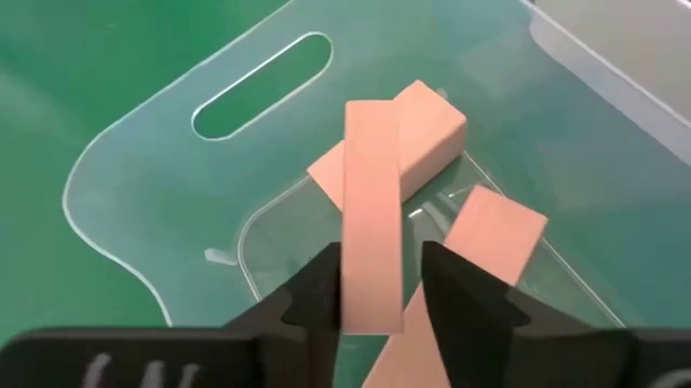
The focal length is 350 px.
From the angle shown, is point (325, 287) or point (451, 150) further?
point (451, 150)

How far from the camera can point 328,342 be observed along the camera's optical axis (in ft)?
0.250

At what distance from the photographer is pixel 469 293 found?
0.071 meters

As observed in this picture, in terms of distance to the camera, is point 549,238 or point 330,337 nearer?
point 330,337

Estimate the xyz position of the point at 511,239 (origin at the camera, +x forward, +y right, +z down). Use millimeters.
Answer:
(123, 58, 15)

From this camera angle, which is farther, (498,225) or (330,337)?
(498,225)

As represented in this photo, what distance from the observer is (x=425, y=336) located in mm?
118

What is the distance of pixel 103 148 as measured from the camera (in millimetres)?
212

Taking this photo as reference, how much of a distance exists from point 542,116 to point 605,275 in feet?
0.234

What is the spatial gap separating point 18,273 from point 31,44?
0.606 ft

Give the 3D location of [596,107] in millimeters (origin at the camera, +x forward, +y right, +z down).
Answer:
(152, 110, -39)

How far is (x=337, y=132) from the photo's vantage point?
17.7cm

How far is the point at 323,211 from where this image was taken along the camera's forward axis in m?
0.165

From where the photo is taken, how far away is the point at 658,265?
0.126 metres

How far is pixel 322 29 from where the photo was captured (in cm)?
20.4

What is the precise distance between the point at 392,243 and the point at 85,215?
194 mm

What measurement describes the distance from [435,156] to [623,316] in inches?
3.47
